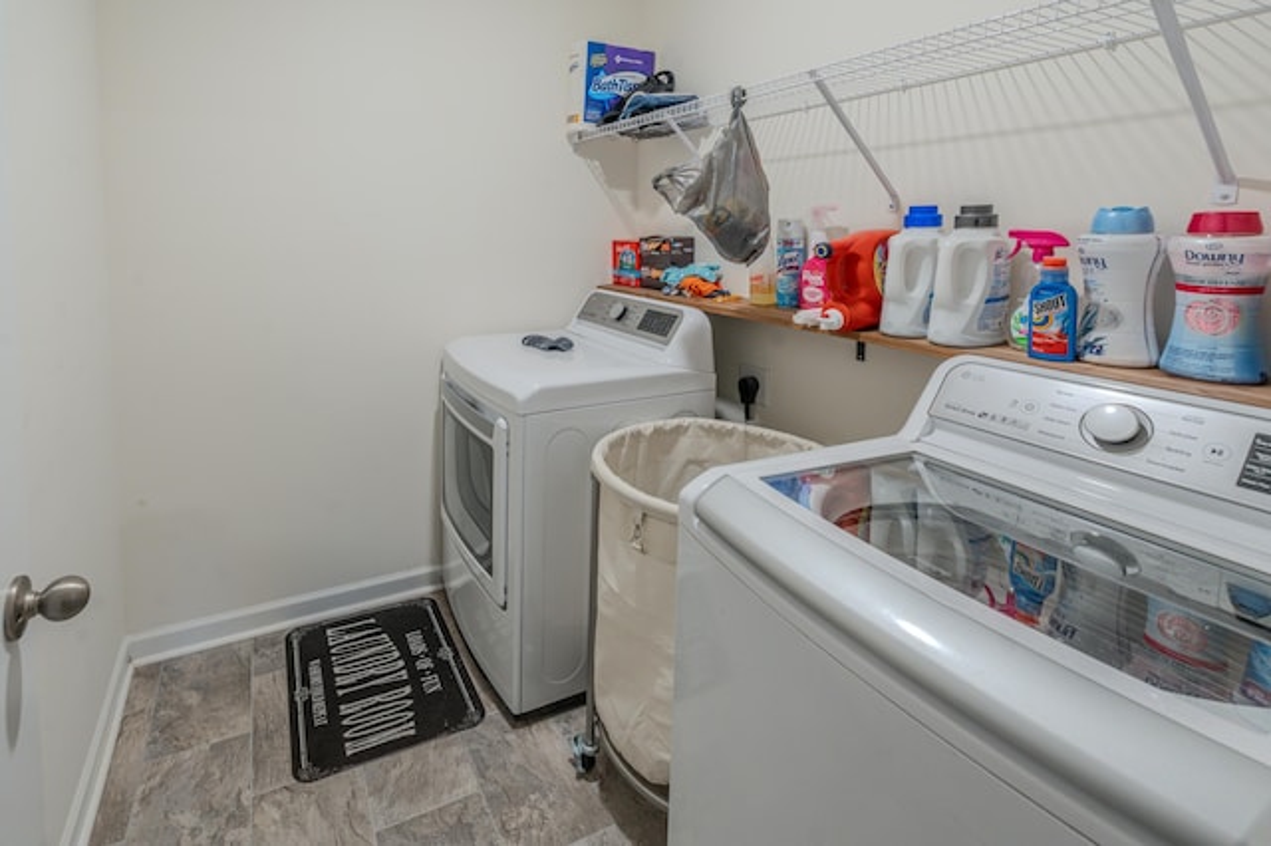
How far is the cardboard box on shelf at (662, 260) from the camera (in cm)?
236.9
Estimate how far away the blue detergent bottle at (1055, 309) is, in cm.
113.7
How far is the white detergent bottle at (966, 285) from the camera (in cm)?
128.9
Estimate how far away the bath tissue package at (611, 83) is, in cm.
231.1
